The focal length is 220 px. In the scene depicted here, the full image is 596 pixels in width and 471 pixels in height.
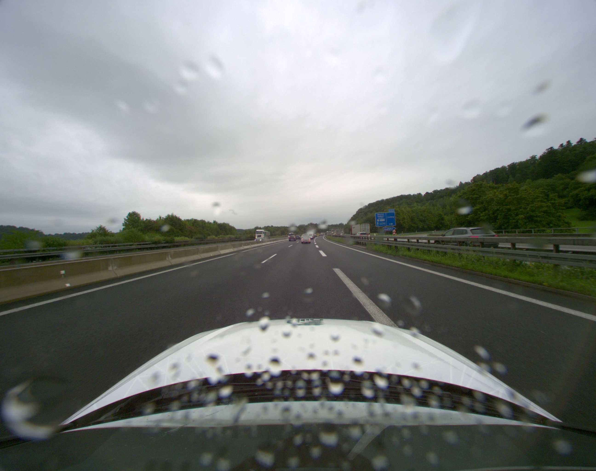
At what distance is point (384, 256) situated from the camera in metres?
15.4

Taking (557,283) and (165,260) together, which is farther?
(165,260)

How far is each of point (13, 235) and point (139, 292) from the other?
78.7 feet

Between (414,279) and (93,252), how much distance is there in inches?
1239

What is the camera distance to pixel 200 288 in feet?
21.8

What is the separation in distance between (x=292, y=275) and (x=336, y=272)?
1790mm

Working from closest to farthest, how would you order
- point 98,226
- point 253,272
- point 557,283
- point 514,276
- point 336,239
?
point 557,283, point 514,276, point 253,272, point 336,239, point 98,226

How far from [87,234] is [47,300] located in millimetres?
72935

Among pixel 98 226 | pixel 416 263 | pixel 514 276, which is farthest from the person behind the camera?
pixel 98 226

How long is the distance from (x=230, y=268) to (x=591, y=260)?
1191 cm

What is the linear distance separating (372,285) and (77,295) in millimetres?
8192

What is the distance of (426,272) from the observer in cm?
873

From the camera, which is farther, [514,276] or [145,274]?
[145,274]

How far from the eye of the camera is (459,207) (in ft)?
139

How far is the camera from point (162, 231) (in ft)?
242

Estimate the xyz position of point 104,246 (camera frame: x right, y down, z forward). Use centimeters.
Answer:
(-2274, 136, 2559)

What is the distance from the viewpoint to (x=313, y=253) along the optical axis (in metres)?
19.0

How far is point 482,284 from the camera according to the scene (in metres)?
6.44

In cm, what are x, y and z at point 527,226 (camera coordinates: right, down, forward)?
(2803, -95, 2771)

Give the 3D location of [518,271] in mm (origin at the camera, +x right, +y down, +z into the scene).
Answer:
(6863, 1171, 7078)

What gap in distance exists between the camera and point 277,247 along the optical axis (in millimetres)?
28265

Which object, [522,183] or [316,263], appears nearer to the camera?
[316,263]

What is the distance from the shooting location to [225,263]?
42.5ft
